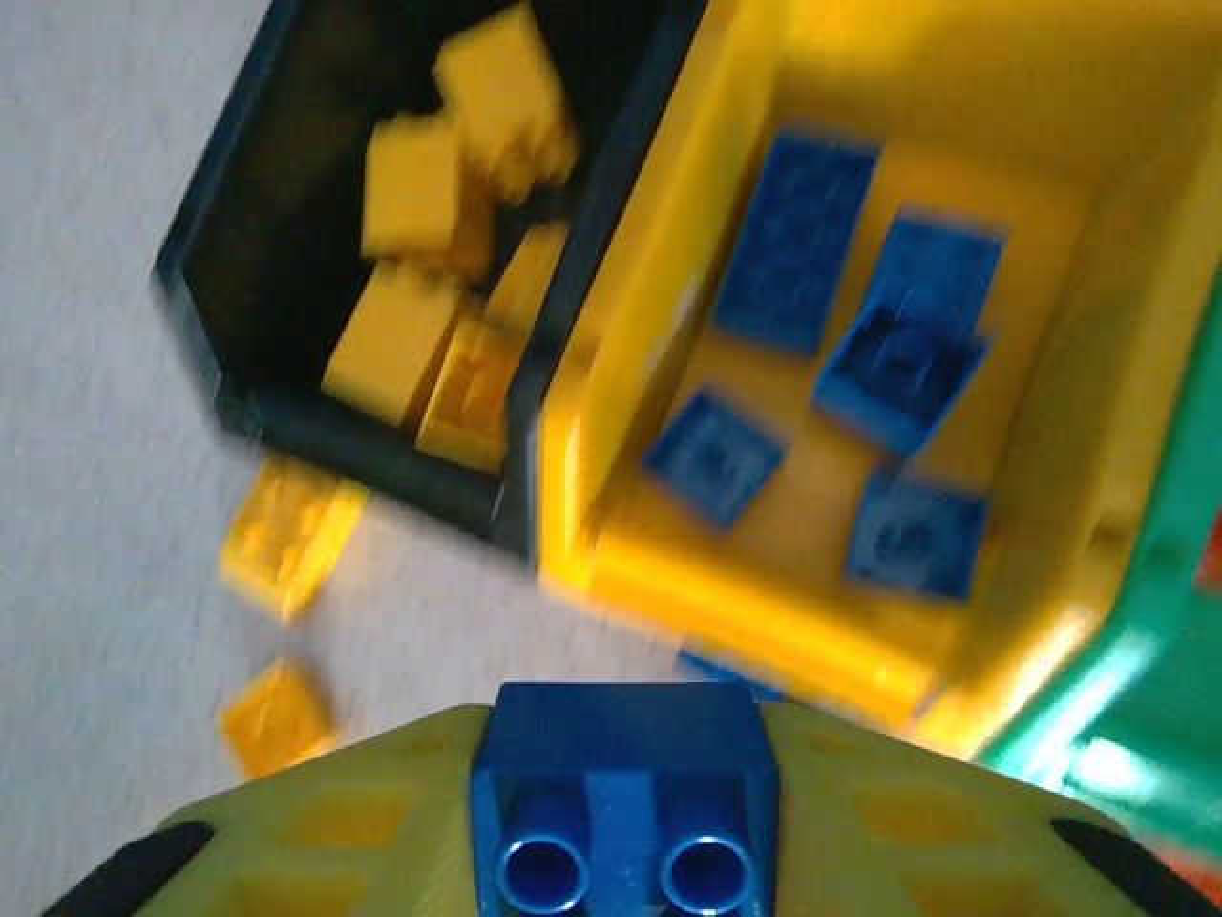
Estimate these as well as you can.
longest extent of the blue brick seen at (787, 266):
2.5 inches
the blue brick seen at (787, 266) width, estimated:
1.2 inches
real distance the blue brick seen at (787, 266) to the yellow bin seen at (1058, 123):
3.1 inches
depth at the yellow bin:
7.8 inches
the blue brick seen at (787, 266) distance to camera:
8.5 inches
